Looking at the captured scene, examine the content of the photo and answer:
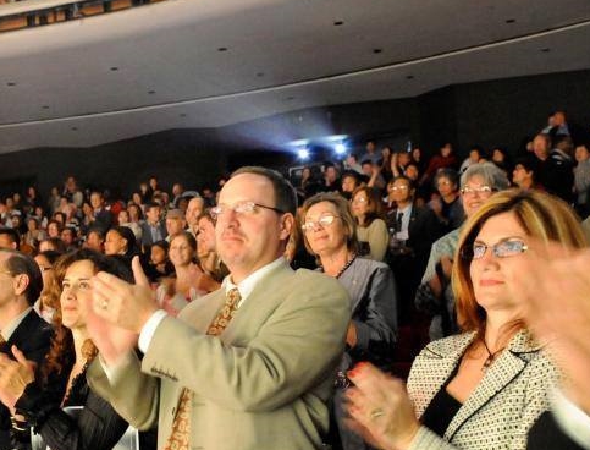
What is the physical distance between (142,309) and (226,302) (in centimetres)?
34

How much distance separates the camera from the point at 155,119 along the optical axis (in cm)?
1346

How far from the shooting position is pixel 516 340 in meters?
1.33

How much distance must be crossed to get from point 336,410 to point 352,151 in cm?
1026

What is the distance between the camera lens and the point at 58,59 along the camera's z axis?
1093 cm

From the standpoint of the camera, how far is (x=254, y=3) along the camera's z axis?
9214 millimetres

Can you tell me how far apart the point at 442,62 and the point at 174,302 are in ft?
27.3

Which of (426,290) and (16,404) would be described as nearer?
(16,404)

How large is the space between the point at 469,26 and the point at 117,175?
7.30 m

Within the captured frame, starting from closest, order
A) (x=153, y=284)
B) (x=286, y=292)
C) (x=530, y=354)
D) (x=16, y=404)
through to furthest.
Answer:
(x=530, y=354) → (x=286, y=292) → (x=16, y=404) → (x=153, y=284)

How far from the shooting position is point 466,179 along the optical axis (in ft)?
11.4

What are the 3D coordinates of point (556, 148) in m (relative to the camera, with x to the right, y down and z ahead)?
(2.22, -0.65, 6.80)

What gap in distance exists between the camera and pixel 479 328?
1486 millimetres

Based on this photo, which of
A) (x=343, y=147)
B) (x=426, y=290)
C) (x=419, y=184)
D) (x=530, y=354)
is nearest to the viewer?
(x=530, y=354)

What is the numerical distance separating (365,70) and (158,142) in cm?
454

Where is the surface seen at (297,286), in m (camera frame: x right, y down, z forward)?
(0.01, 0.12, 1.62)

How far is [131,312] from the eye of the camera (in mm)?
1441

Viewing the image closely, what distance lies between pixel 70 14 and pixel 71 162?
4.67 metres

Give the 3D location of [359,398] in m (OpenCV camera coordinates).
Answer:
(0.10, 0.27, 1.23)

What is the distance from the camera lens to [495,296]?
1.40 metres

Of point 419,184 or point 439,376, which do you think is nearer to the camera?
point 439,376

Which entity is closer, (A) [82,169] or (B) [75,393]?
(B) [75,393]

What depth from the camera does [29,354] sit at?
2402 millimetres
